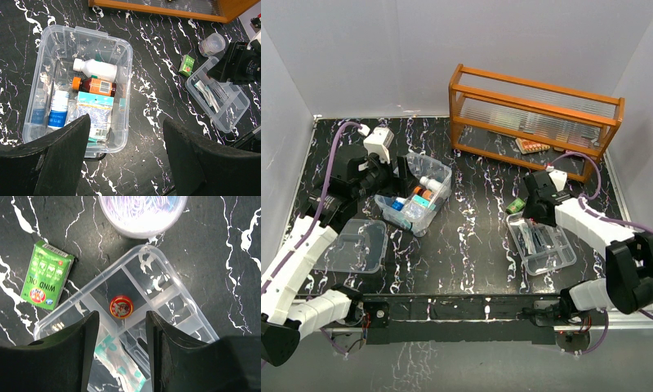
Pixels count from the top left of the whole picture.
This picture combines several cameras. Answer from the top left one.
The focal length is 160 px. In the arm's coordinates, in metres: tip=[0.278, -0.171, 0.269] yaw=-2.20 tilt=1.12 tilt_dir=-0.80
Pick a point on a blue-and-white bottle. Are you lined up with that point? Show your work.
Blue-and-white bottle: at (57, 111)
Spot straight below the gripper: (96, 127)
Gap right in the image: about -0.081 m
Gap up in the image: about 0.034 m
Image right, in the arm's axes = (cos(yaw), sin(yaw)) = (cos(-2.20), sin(-2.20)) = (-0.589, -0.808)
Image up, in the arm's axes = (-sin(yaw), cos(yaw)) = (0.808, -0.589)
Move = gap right * image right + gap up * image up = -0.081 * (-0.589, -0.808) + 0.034 * (0.808, -0.589) = (0.075, 0.045) m
Goal = tip + move = (0.278, -0.171) + (0.075, 0.045) = (0.353, -0.126) m
Length of the move = sqrt(0.075^2 + 0.045^2) = 0.087 m
Lined up (within 0.02 m)? 0.087 >= 0.02, so no
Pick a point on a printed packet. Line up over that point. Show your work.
Printed packet: at (94, 115)
Spot straight below the gripper: (96, 127)
Gap right in the image: about -0.004 m
Gap up in the image: about 0.027 m
Image right, in the arm's axes = (cos(yaw), sin(yaw)) = (cos(-2.20), sin(-2.20)) = (-0.589, -0.808)
Image up, in the arm's axes = (-sin(yaw), cos(yaw)) = (0.808, -0.589)
Move = gap right * image right + gap up * image up = -0.004 * (-0.589, -0.808) + 0.027 * (0.808, -0.589) = (0.024, -0.013) m
Goal = tip + move = (0.278, -0.171) + (0.024, -0.013) = (0.302, -0.184) m
Length of the move = sqrt(0.024^2 + (-0.013)^2) = 0.027 m
Lined up before moving (within 0.02 m)? 0.027 >= 0.02, so no
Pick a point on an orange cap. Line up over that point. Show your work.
Orange cap: at (76, 83)
Spot straight below the gripper: (96, 127)
Gap right in the image: about -0.047 m
Gap up in the image: about 0.098 m
Image right, in the arm's axes = (cos(yaw), sin(yaw)) = (cos(-2.20), sin(-2.20)) = (-0.589, -0.808)
Image up, in the arm's axes = (-sin(yaw), cos(yaw)) = (0.808, -0.589)
Move = gap right * image right + gap up * image up = -0.047 * (-0.589, -0.808) + 0.098 * (0.808, -0.589) = (0.107, -0.020) m
Goal = tip + move = (0.278, -0.171) + (0.107, -0.020) = (0.385, -0.191) m
Length of the move = sqrt(0.107^2 + (-0.020)^2) = 0.109 m
Lined up before moving (within 0.02 m)? 0.109 >= 0.02, so no
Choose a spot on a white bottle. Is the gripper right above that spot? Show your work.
White bottle: at (96, 68)
Spot straight below the gripper: (96, 127)
Gap right in the image: about -0.006 m
Gap up in the image: about 0.134 m
Image right, in the arm's axes = (cos(yaw), sin(yaw)) = (cos(-2.20), sin(-2.20)) = (-0.589, -0.808)
Image up, in the arm's axes = (-sin(yaw), cos(yaw)) = (0.808, -0.589)
Move = gap right * image right + gap up * image up = -0.006 * (-0.589, -0.808) + 0.134 * (0.808, -0.589) = (0.112, -0.074) m
Goal = tip + move = (0.278, -0.171) + (0.112, -0.074) = (0.390, -0.245) m
Length of the move = sqrt(0.112^2 + (-0.074)^2) = 0.134 m
Lined up (within 0.02 m)? 0.134 >= 0.02, so no
